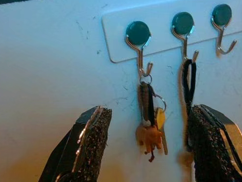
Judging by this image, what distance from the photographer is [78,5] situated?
0.487 ft

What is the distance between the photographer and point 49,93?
0.520ft

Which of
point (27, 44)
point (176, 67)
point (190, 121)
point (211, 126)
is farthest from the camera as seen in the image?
point (176, 67)

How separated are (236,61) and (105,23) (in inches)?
5.37

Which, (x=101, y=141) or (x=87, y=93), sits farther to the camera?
(x=87, y=93)

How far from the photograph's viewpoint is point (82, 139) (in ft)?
0.259

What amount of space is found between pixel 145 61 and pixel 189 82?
49 mm

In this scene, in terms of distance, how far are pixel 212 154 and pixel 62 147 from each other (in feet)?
0.193

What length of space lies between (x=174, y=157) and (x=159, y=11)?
0.472 ft

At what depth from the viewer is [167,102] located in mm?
187

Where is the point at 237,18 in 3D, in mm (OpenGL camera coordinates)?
(110, 68, -181)

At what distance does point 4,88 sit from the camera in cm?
14.9

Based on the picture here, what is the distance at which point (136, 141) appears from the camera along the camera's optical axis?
0.190 m

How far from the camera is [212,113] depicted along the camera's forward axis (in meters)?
0.091

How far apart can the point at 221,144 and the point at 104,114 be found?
0.056m

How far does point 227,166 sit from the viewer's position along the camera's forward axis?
6.9 cm

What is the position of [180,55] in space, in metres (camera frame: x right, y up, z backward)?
(0.054, 0.032, -0.178)

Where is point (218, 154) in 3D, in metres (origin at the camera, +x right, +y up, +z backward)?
(0.037, -0.024, -0.073)

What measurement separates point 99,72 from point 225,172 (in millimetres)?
119

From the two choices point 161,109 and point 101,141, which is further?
point 161,109

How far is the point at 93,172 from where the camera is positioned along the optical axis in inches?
3.31

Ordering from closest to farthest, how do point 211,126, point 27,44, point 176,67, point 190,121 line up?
point 211,126 < point 190,121 < point 27,44 < point 176,67

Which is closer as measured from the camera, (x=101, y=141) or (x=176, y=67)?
(x=101, y=141)
